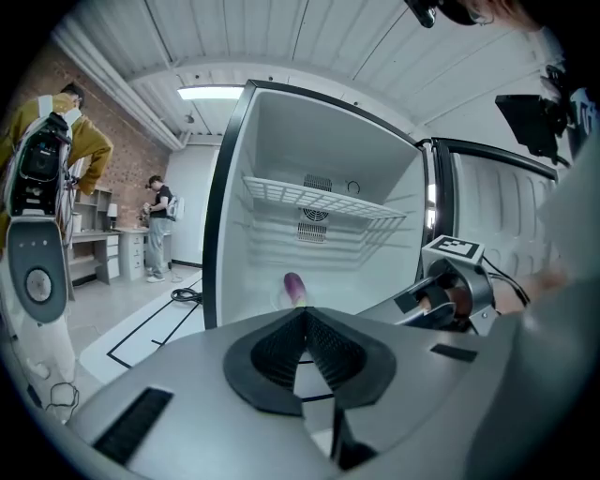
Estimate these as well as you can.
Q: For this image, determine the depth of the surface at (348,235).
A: 18 inches
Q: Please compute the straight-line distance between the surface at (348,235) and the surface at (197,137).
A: 154 inches
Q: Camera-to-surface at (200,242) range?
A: 106 inches
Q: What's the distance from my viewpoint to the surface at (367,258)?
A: 16 inches
